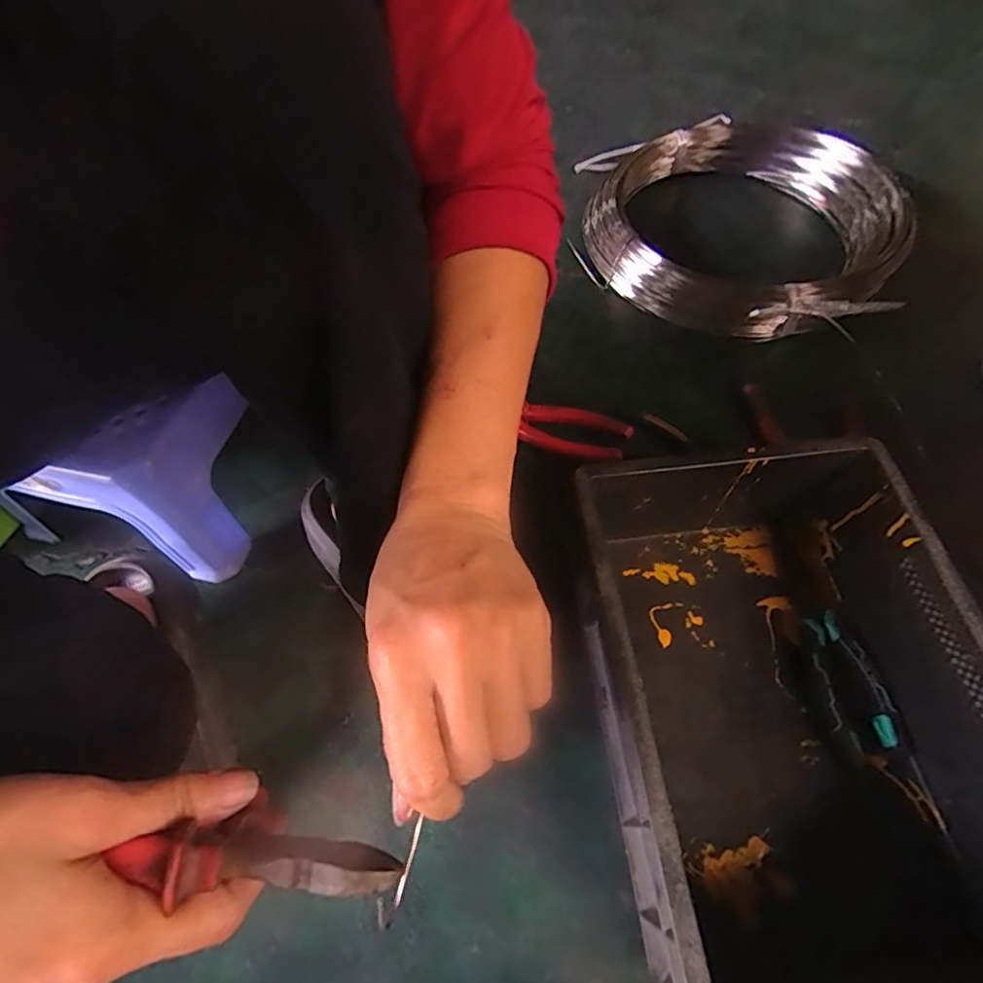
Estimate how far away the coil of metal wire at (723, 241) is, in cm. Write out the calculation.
Edge pixels: (587, 204), (909, 254)
Actual span ~ 42.3 cm
Span in the image = sqrt((909 - 587)**2 + (254 - 204)**2) = 326 px
Focal length ~ 540 px
Depth = focal length * actual span / span in the image = 540 * 42.3 / 326 = 70.1 cm
